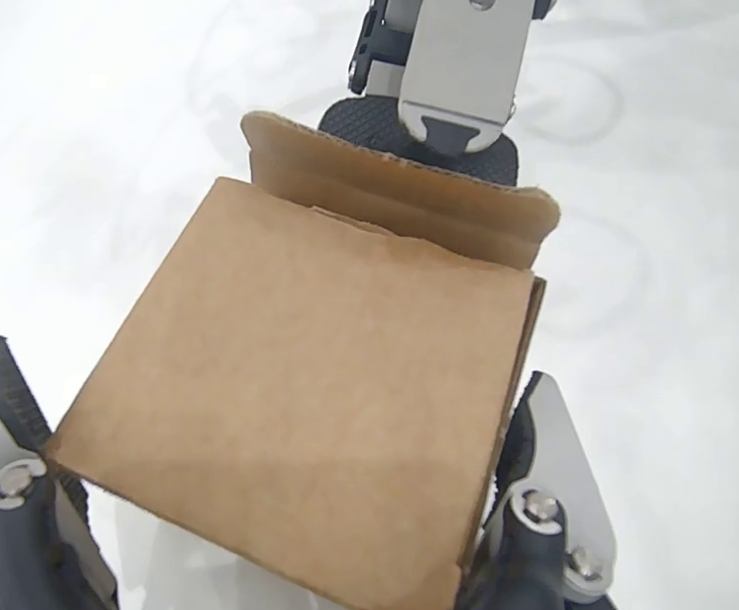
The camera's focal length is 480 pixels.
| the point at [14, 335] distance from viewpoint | 6.9 inches |
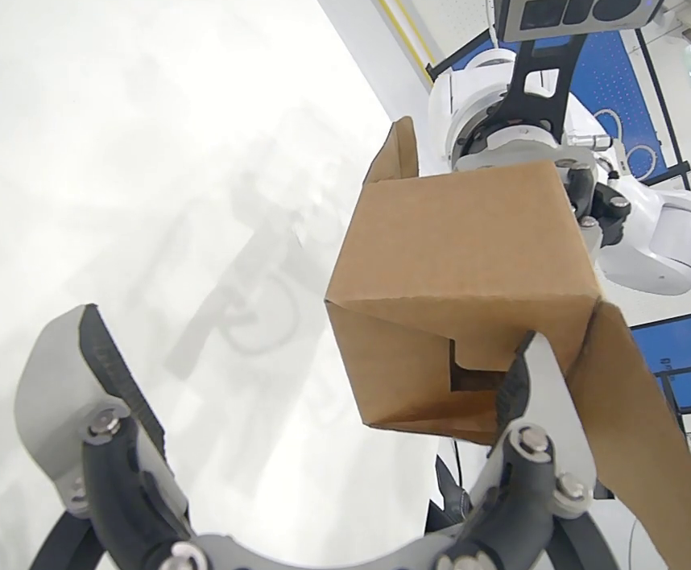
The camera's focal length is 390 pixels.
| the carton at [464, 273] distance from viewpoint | 4.8 inches |
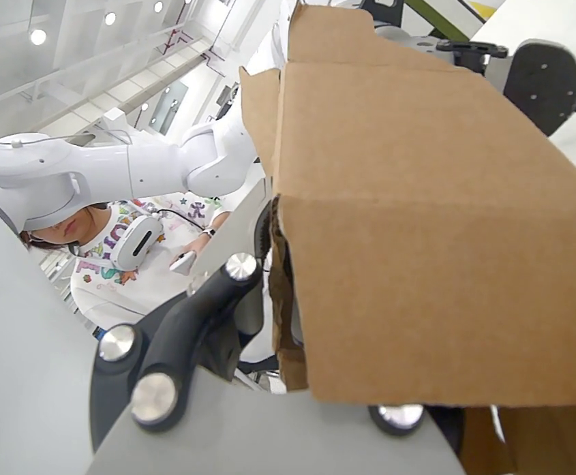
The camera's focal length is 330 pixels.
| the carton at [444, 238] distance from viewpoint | 2.7 inches |
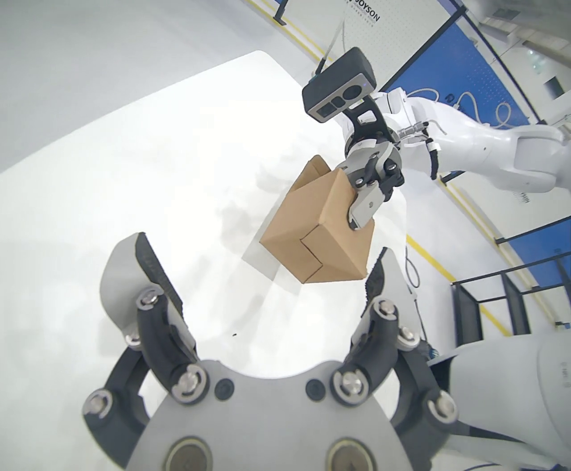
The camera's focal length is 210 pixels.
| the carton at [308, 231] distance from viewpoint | 7.2 inches |
